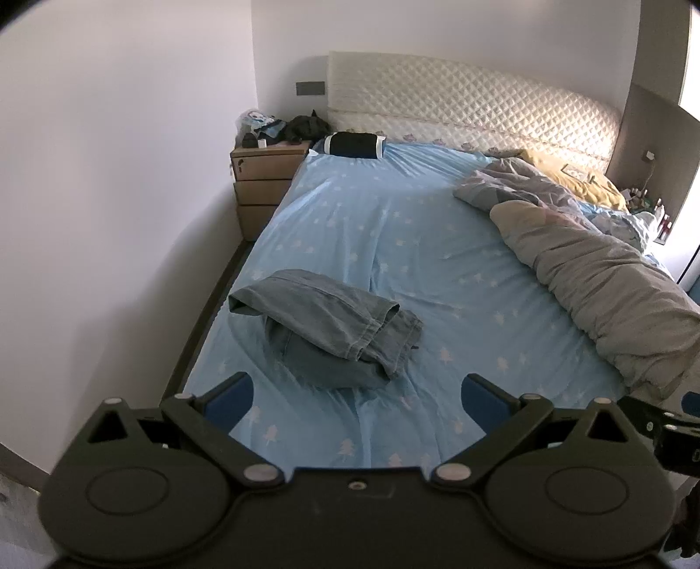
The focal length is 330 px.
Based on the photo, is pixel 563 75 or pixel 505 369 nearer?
pixel 505 369

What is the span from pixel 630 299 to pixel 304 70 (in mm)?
1855

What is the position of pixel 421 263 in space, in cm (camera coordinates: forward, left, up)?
(89.3, -17.2, 10.4)

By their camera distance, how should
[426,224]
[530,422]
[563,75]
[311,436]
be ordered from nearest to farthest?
[530,422], [311,436], [426,224], [563,75]

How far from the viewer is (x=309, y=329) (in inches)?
22.19

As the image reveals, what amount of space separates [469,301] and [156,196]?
108.8 centimetres

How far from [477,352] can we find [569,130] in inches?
61.92

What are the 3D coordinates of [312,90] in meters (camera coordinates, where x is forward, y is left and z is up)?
(1.567, 0.279, 1.212)

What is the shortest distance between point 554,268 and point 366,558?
2.924 ft

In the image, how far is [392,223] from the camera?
1036mm

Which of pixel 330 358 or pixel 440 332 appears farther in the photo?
pixel 440 332

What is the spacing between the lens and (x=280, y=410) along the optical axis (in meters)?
0.574

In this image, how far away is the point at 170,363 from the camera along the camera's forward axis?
1.145 meters

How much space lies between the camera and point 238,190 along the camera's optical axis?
5.236ft

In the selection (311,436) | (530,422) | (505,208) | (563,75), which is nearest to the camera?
(530,422)

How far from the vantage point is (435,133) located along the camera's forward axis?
155.7 cm

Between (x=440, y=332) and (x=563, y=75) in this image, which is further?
(x=563, y=75)

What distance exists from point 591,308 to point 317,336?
0.644m

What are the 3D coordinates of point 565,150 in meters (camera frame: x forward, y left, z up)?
(1.439, -1.186, 0.868)

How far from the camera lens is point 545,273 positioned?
782 mm

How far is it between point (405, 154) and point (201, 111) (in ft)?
3.293

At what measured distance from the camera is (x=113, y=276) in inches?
30.81

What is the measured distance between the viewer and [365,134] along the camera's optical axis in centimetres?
144.4
